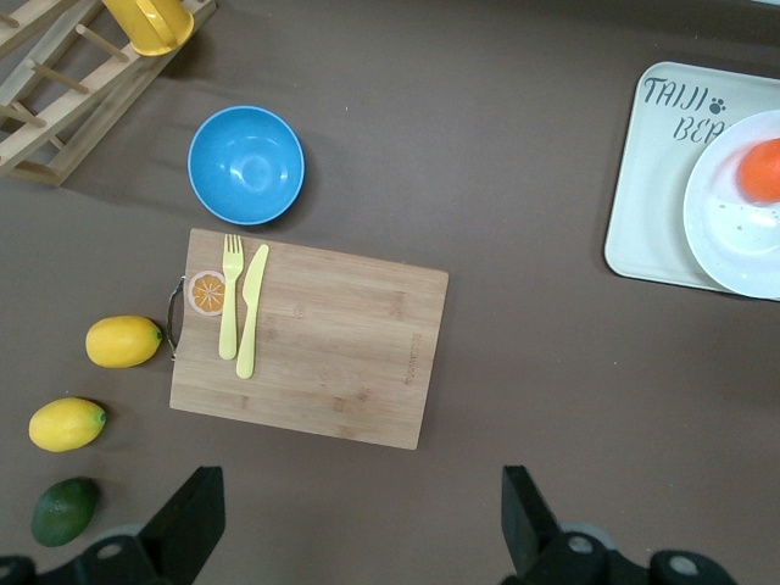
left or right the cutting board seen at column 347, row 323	left
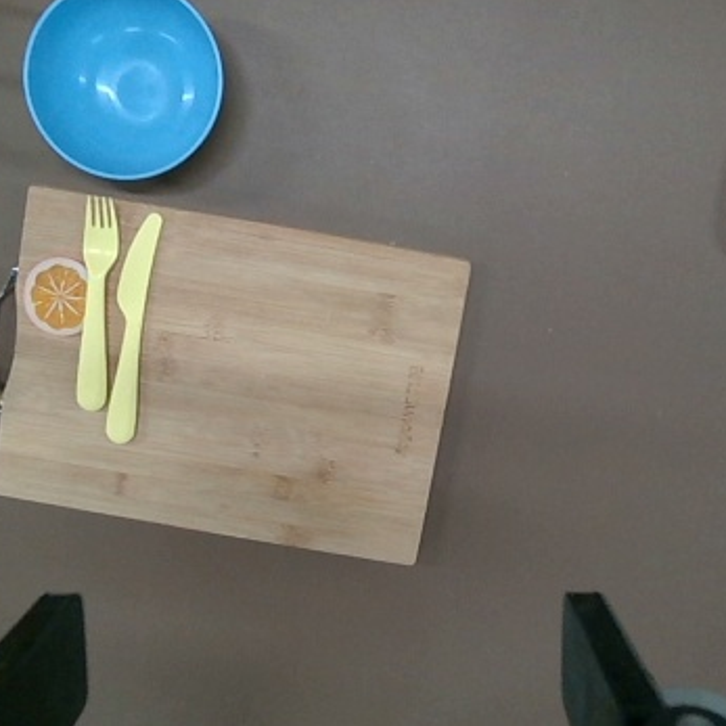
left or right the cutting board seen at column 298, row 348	left
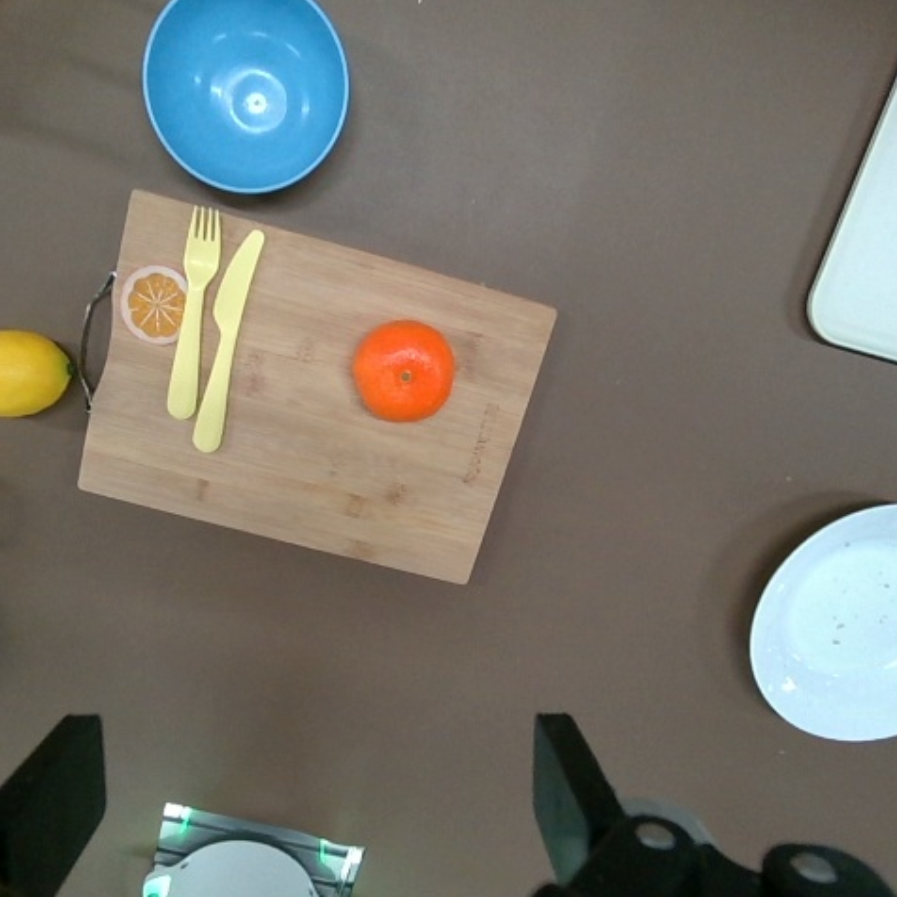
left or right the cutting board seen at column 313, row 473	left
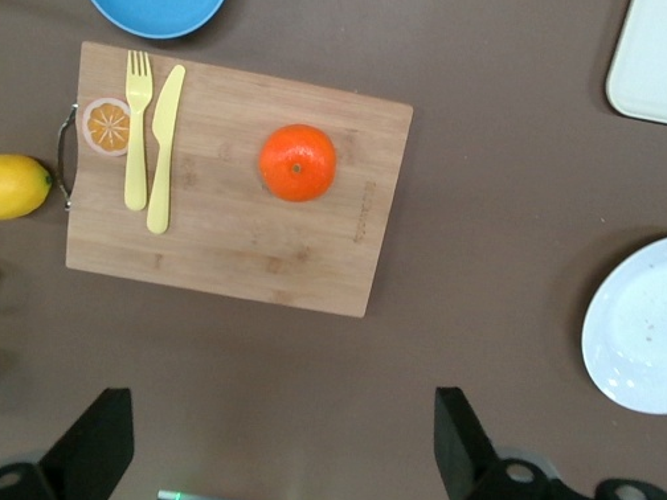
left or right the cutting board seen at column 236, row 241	left
